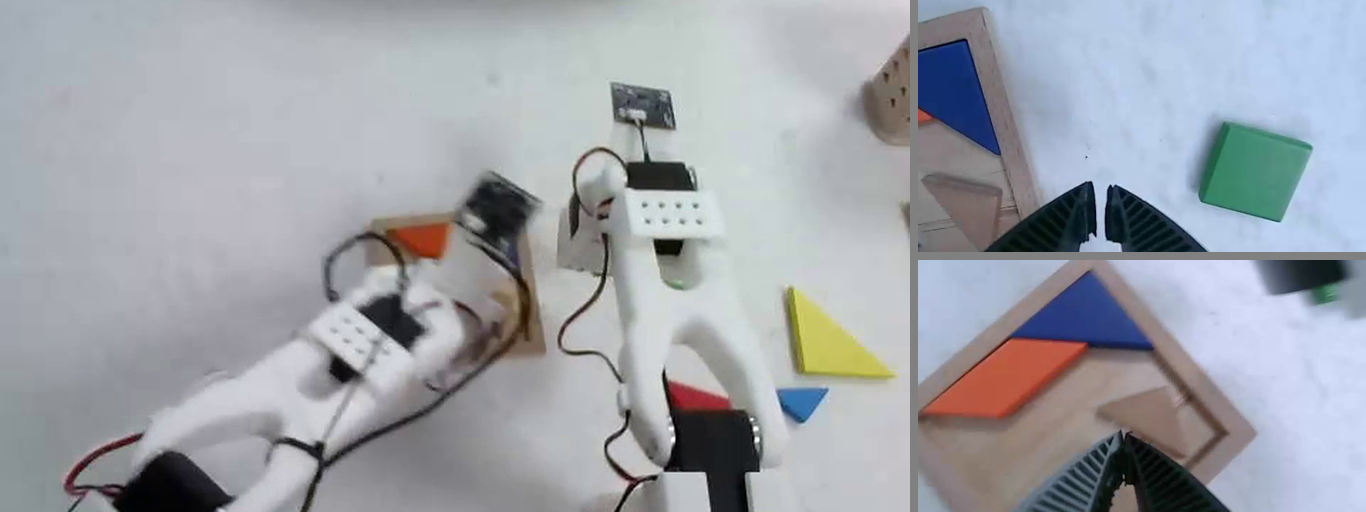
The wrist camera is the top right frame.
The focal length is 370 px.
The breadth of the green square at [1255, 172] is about four centimetres.
